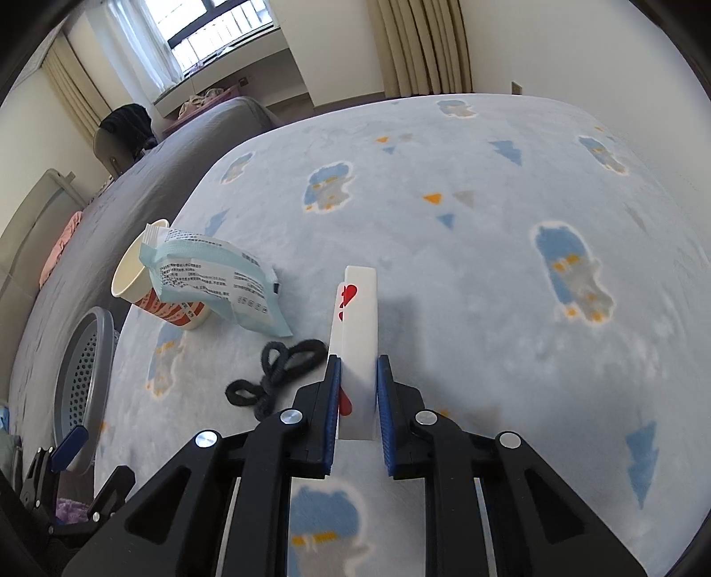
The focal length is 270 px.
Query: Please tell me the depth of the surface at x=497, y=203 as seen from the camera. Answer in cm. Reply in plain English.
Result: Looking through the camera, the surface at x=497, y=203 is about 19.1 cm away.
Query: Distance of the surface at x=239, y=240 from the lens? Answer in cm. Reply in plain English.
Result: The camera depth at the surface at x=239, y=240 is 25.3 cm.
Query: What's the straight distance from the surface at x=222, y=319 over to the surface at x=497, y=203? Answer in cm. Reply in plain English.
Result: In the real scene, the surface at x=222, y=319 and the surface at x=497, y=203 are separated by 24.5 cm, point to point.
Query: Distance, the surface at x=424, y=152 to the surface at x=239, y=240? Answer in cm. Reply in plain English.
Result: Measured point to point, the surface at x=424, y=152 and the surface at x=239, y=240 are 21.2 cm apart.
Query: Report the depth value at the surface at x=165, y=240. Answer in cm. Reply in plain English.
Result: In this image, the depth of the surface at x=165, y=240 is roughly 13.8 cm.
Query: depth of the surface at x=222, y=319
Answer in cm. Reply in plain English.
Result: The distance from the camera to the surface at x=222, y=319 is 20.5 cm.
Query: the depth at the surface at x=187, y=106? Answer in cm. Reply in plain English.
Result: Relative to the camera, the surface at x=187, y=106 sits at a depth of 143.5 cm.
